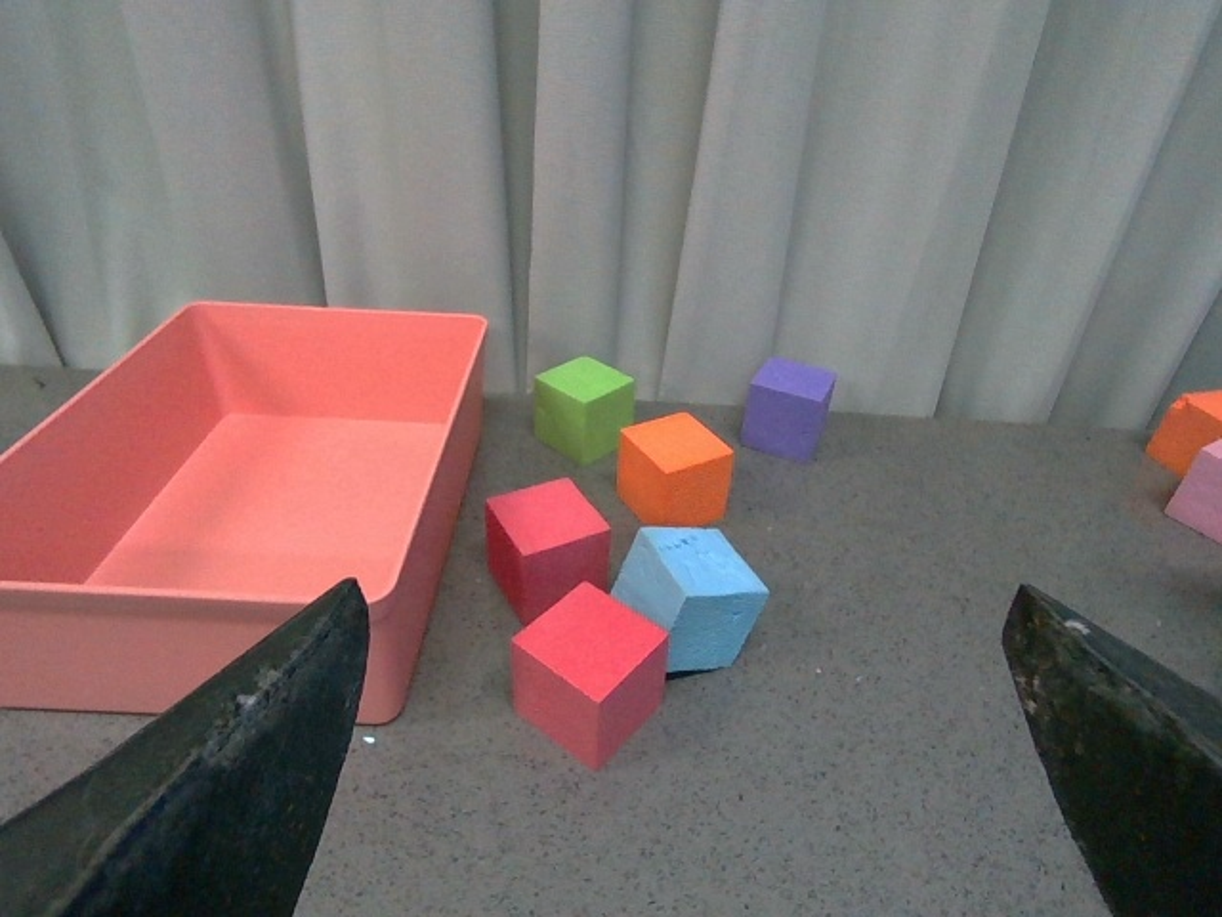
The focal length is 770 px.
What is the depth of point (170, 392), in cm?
57.5
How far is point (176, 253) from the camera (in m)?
0.671
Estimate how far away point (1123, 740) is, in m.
0.078
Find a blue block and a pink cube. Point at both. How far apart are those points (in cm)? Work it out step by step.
Blue block: pixel (680, 577), depth ≈ 41.6 cm
Pink cube: pixel (587, 663), depth ≈ 37.8 cm
Gap in the image plane ≈ 6.2 cm
Depth gap = 41.6 − 37.8 = 3.8 cm
Distance = √(gap in the image plane² + depth gap²) = √(6.2² + 3.8²) = 7.3 cm
